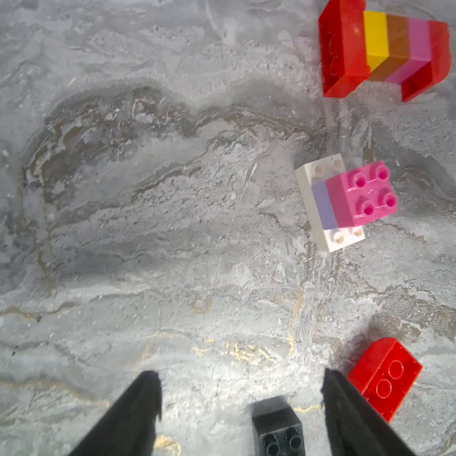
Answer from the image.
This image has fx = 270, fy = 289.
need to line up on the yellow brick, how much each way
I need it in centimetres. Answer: right 10.1, up 11.3
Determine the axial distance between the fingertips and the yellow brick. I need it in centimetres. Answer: 17.8
